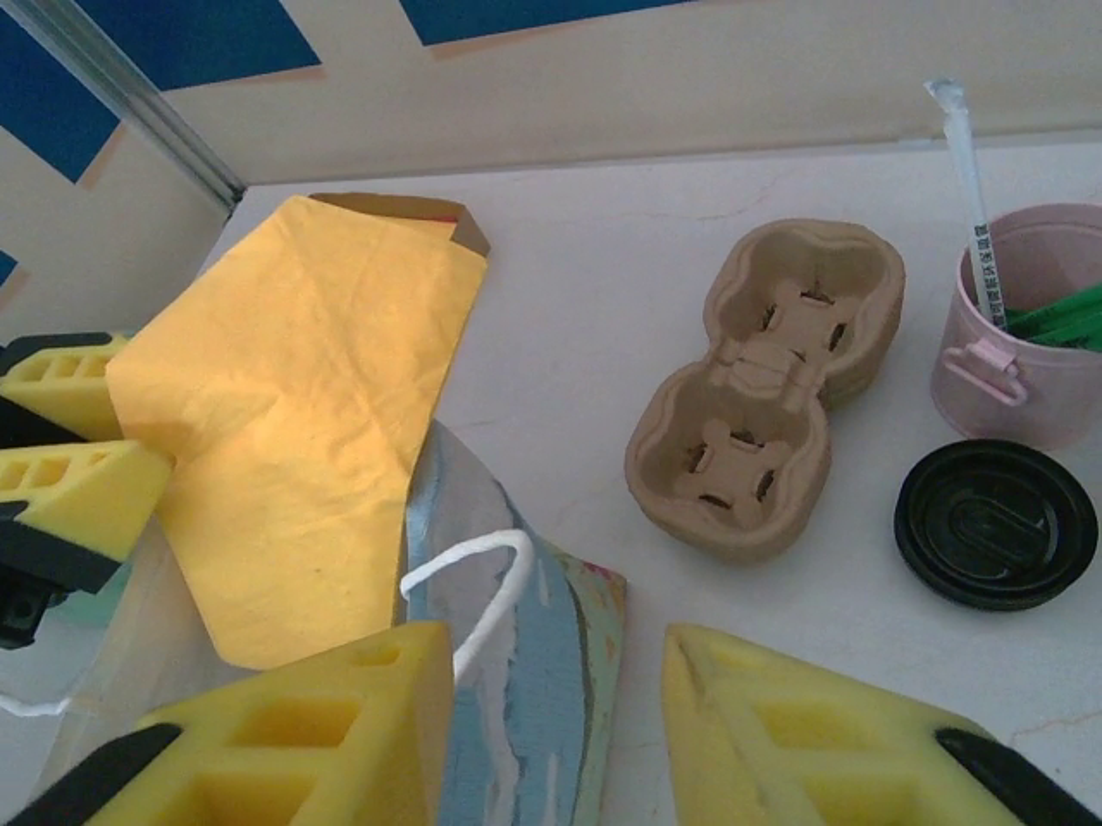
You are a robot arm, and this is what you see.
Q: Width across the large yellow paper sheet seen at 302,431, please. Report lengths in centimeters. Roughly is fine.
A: Approximately 11 centimeters.
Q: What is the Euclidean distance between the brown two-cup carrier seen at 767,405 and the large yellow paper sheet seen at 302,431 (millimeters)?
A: Approximately 274 millimeters.
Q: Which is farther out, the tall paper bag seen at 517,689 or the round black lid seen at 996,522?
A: The round black lid.
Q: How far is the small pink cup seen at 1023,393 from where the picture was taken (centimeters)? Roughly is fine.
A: Approximately 35 centimeters.
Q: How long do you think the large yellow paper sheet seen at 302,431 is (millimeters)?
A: Approximately 168 millimeters.
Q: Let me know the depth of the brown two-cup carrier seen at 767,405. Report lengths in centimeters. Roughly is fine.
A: Approximately 40 centimeters.
